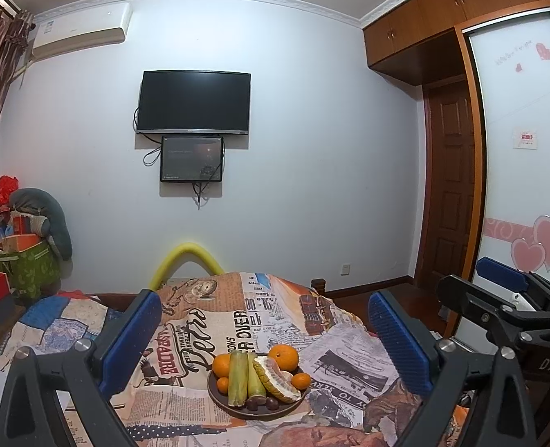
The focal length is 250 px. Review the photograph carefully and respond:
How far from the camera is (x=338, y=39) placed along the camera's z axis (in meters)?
1.70

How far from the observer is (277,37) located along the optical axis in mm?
1548

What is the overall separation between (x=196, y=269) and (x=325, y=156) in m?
1.25

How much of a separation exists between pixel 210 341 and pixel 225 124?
1311mm

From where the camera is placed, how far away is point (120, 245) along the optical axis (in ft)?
4.80

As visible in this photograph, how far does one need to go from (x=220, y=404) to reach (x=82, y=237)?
1.60 meters

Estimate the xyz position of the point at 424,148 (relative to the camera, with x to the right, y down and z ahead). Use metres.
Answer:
(1.482, -0.731, 2.093)

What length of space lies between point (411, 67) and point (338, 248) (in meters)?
1.72

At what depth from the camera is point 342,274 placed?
208.0 cm

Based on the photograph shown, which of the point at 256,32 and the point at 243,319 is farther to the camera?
the point at 256,32

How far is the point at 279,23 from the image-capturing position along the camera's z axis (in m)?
1.53

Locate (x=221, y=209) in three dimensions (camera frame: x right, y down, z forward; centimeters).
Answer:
(-35.5, -9.3, 165.7)

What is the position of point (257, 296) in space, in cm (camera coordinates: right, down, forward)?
(-6.0, 25.0, 83.2)

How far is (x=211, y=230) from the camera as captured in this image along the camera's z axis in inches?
65.23

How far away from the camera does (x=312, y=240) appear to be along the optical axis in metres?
1.92

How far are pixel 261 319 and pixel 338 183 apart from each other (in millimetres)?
1436

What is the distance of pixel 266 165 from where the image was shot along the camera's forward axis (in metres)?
1.70

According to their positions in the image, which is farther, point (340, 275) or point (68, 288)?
point (340, 275)

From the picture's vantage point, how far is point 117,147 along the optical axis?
4.465 feet

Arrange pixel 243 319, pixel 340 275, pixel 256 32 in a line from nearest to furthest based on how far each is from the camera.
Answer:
pixel 243 319 < pixel 256 32 < pixel 340 275

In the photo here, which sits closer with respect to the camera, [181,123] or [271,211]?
[181,123]

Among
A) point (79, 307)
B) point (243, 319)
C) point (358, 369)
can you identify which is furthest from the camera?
point (79, 307)

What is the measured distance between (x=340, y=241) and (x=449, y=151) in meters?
1.32
